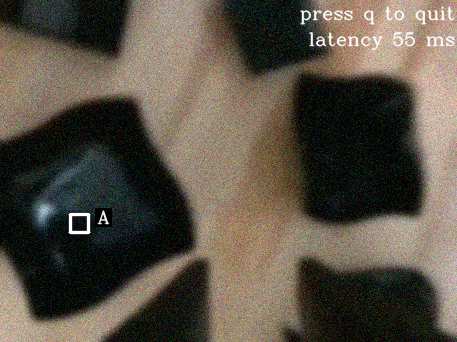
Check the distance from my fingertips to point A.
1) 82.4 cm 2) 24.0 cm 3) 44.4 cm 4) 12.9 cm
4

